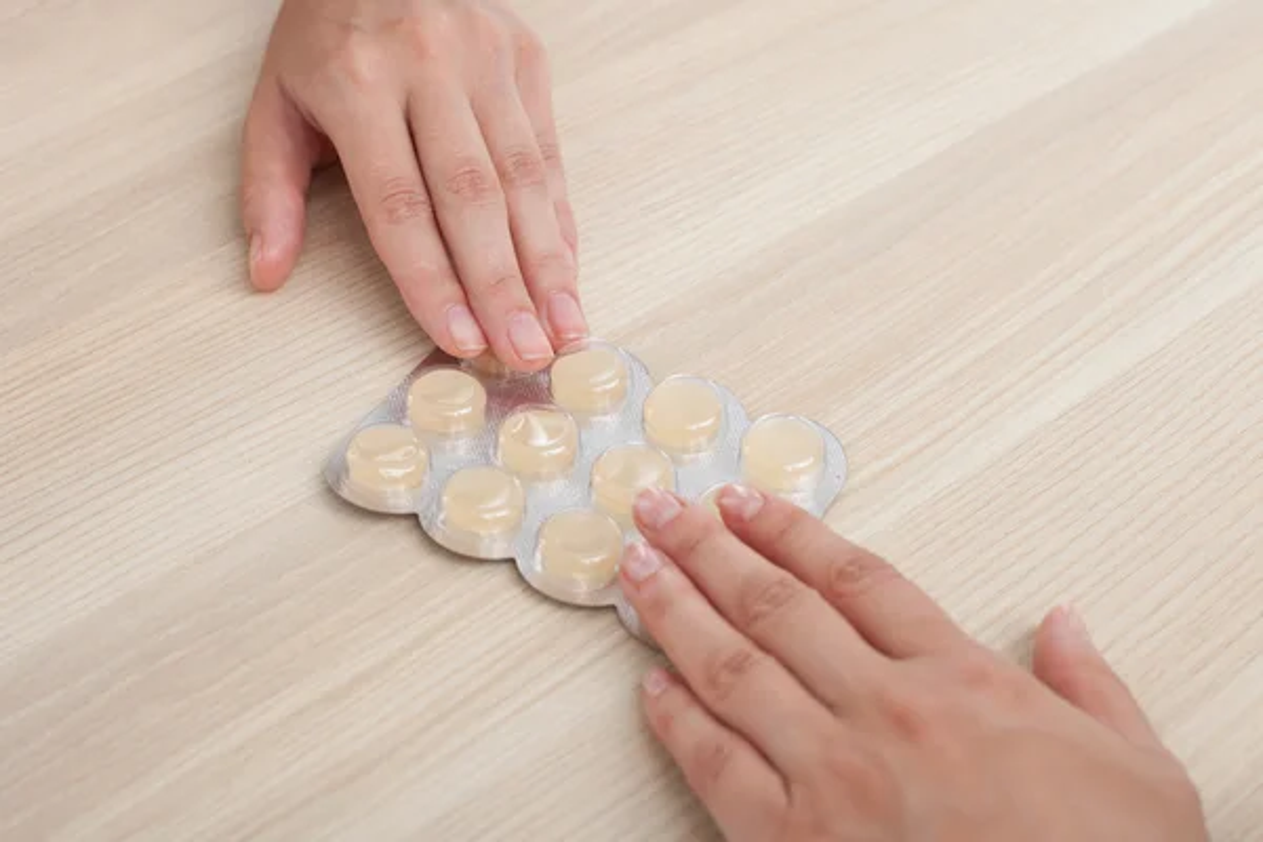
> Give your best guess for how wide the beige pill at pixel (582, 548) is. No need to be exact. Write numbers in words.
two centimetres
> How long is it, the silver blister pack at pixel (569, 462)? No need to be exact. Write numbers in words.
twelve centimetres
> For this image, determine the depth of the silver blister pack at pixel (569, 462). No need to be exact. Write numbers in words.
fifty-two centimetres
